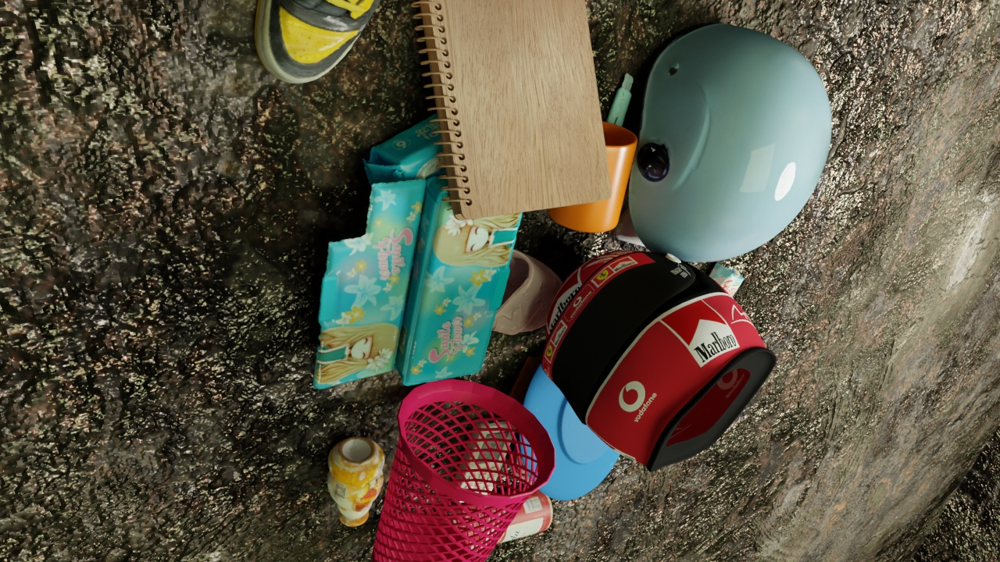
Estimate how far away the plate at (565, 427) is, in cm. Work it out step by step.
Edge pixels: (527, 388), (606, 476)
Physical span parallel to the image plane ≈ 15.6 cm
Apparent span = √((606 - 527)² + (476 - 388)²) = 118 px
Focal length ≈ 720 px
Depth = focal length · physical span / apparent span = 720 · 15.6 / 118 = 95.2 cm
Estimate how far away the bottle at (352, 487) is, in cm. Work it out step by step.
Edge pixels: (357, 437), (353, 527)
Physical span parallel to the image plane ≈ 10.3 cm
Apparent span = √((357 - 353)² + (527 - 437)²) = 90 px
Depth = focal length · physical span / apparent span = 720 · 10.3 / 90 = 82.4 cm
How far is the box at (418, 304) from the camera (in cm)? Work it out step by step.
Edge pixels: (413, 179), (413, 385)
Physical span parallel to the image plane ≈ 19.2 cm
Apparent span = 385 - 179 = 206 px
Depth = focal length · physical span / apparent span = 720 · 19.2 / 206 = 67.1 cm
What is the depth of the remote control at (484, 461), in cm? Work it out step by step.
Edge pixels: (487, 419), (487, 495)
Physical span parallel to the image plane ≈ 10.2 cm
Apparent span = 495 - 419 = 76 px
Depth = focal length · physical span / apparent span = 720 · 10.2 / 76 = 96.6 cm
